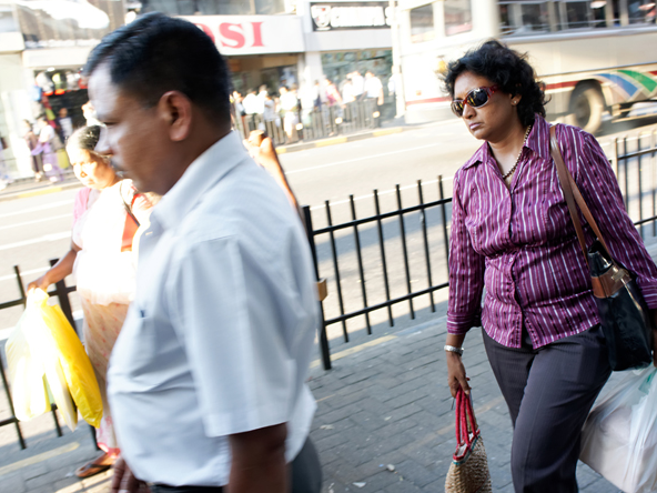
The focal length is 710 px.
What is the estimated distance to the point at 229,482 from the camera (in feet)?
3.96

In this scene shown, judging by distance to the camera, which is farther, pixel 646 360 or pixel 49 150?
pixel 49 150

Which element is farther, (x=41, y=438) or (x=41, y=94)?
(x=41, y=94)

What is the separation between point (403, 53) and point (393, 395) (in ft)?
47.7

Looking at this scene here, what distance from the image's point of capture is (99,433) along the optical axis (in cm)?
378

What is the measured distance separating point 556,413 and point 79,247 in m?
2.56

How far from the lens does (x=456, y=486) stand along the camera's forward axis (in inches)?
92.3

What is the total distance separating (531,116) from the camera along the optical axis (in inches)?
95.2

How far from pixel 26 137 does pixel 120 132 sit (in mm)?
20853

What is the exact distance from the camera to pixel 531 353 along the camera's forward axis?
7.58 feet

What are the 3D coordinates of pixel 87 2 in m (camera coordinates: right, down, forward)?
(-7.63, -7.72, 23.31)

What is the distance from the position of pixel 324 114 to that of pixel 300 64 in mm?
5445

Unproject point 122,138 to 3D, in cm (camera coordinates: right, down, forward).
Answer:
(-38, -20, 133)

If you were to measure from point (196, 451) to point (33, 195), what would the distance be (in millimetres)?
18273

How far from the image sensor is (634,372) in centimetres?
230

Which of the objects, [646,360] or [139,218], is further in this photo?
[139,218]

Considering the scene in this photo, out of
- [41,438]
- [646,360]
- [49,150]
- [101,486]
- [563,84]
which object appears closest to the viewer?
[646,360]

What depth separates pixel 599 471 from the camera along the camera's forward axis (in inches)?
89.6

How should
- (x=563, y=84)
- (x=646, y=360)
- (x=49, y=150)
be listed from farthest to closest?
(x=49, y=150)
(x=563, y=84)
(x=646, y=360)

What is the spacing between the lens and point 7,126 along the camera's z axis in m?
22.8

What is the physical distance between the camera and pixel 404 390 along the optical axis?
4.41m

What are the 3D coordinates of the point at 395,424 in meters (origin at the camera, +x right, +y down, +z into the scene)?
(0.38, 1.01, 3.96)

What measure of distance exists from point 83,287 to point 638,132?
1491 cm
